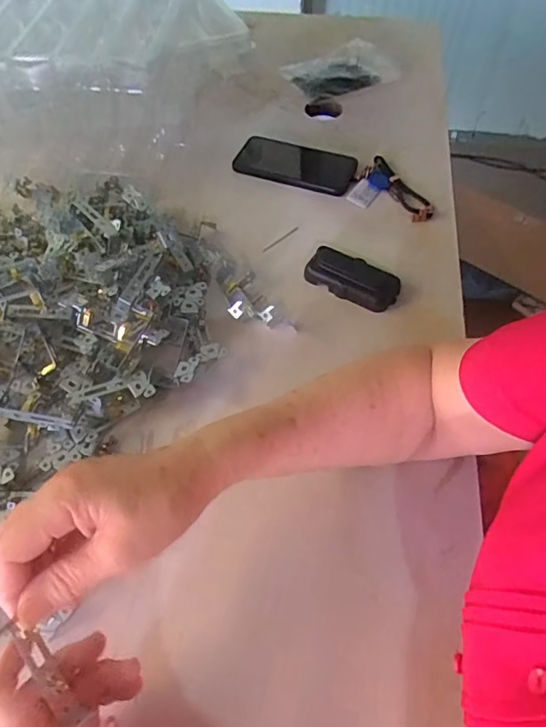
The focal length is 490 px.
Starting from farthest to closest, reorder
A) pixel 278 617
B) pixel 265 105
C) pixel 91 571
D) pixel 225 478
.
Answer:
pixel 265 105
pixel 278 617
pixel 225 478
pixel 91 571

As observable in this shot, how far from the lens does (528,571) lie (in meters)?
0.269

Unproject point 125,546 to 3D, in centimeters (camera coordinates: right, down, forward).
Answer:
(-8.4, 10.5, 28.3)

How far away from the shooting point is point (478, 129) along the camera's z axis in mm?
2071

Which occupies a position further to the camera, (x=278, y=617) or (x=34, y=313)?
(x=34, y=313)

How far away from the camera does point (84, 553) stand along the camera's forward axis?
284 mm

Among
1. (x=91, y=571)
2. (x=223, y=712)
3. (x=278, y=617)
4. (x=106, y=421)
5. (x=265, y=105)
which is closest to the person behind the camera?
(x=91, y=571)

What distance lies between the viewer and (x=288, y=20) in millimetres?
966

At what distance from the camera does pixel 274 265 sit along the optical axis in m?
0.600

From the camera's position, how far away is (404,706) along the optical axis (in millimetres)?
356

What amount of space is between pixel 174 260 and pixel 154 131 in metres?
0.231

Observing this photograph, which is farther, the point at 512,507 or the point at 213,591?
the point at 213,591

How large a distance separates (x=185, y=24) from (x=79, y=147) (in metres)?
0.207

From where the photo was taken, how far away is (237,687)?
1.194ft

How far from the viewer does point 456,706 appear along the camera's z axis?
352 mm

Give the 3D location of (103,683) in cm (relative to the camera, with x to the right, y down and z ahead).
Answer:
(-11.0, 20.9, 32.1)

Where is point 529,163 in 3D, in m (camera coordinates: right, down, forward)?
(1.163, -0.910, 2.243)

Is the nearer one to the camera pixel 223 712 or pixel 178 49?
pixel 223 712

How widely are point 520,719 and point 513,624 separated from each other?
0.140 ft

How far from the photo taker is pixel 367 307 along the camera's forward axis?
560mm

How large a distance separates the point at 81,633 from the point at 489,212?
117.7 cm

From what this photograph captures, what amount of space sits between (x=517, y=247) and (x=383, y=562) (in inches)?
42.93

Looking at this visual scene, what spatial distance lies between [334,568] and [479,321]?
80.8 centimetres
